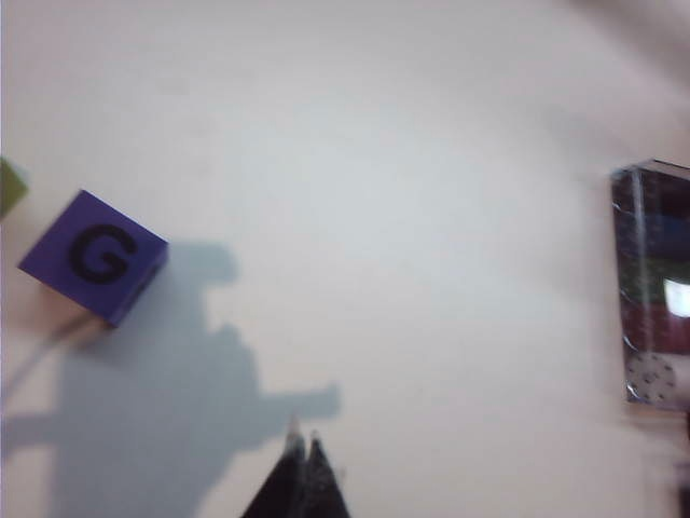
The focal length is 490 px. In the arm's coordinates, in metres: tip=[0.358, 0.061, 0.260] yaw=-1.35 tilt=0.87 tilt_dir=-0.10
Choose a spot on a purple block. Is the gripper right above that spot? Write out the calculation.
Purple block: pixel (97, 256)
Spot straight below the gripper: (207, 406)
Error right in the image ≈ -0.066 m
Error up in the image ≈ 0.075 m
Image right, in the arm's axes = (cos(yaw), sin(yaw)) = (cos(-1.35), sin(-1.35)) = (0.219, -0.976)
Image up, in the arm's axes = (-sin(yaw), cos(yaw)) = (0.976, 0.219)
Move = error right * image right + error up * image up = -0.066 * (0.219, -0.976) + 0.075 * (0.976, 0.219) = (0.059, 0.081) m
New position = tip + move = (0.358, 0.061) + (0.059, 0.081) = (0.417, 0.142) m
Distance to move = sqrt(0.059^2 + 0.081^2) = 0.100 m
Lined up (within 0.02 m)? 0.100 >= 0.02, so no
